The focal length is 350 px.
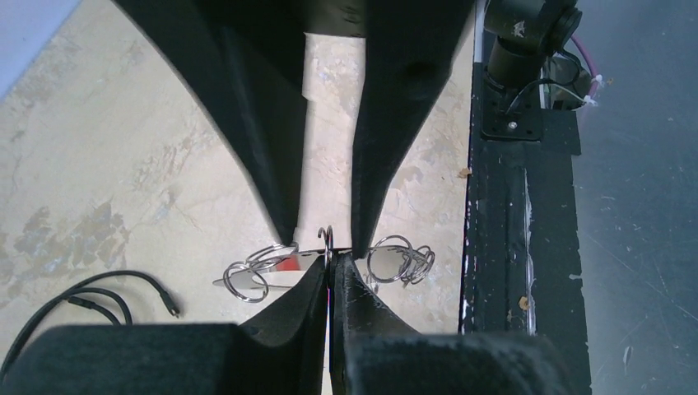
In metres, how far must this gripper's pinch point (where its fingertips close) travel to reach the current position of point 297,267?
0.245

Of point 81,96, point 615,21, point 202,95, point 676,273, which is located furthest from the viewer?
point 81,96

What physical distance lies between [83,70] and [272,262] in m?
0.478

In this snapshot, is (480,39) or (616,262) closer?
(616,262)

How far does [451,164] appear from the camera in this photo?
1.385ft

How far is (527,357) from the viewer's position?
0.106 feet

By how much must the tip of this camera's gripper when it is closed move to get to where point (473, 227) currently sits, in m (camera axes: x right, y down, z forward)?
(0.137, 0.005, 0.233)

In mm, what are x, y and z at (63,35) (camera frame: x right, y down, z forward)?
(-506, -286, 609)

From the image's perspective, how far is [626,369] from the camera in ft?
1.005

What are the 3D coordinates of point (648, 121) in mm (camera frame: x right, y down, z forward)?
(349, -94, 415)

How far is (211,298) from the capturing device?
37.4 centimetres

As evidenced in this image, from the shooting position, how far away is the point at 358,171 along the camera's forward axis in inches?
3.73

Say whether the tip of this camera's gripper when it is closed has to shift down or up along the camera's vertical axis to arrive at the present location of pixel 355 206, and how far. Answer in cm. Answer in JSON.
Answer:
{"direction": "up", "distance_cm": 2.3}

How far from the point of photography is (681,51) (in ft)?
1.502

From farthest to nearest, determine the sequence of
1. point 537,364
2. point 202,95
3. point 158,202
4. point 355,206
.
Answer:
1. point 158,202
2. point 355,206
3. point 202,95
4. point 537,364

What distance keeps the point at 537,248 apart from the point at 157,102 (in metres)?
0.535

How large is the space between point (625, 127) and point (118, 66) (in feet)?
2.378

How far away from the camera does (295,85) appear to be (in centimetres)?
11.1

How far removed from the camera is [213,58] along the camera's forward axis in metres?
0.075

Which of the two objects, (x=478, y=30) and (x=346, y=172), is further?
(x=478, y=30)

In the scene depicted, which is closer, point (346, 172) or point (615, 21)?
point (346, 172)

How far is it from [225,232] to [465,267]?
26.9 cm

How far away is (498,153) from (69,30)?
29.12 inches

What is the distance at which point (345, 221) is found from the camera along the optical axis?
0.400 m

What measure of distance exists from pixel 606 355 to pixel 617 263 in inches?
3.57

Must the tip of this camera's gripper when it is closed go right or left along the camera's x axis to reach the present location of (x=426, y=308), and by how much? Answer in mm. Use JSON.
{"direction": "right", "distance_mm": 80}

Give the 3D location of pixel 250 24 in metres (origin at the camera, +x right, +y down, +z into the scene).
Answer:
(-0.023, -0.039, 0.078)
